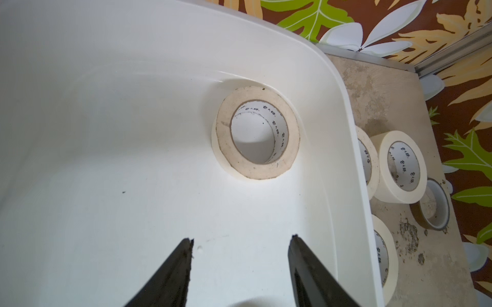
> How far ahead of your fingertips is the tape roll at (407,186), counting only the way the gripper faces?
7.2 in
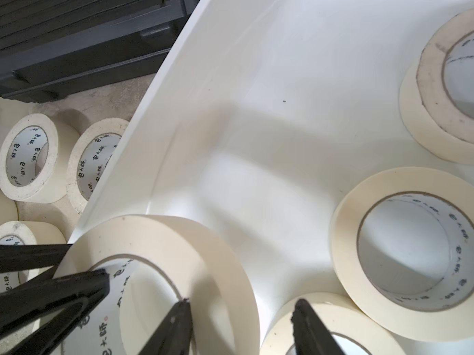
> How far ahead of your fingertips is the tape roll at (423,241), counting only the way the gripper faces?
3.7 in
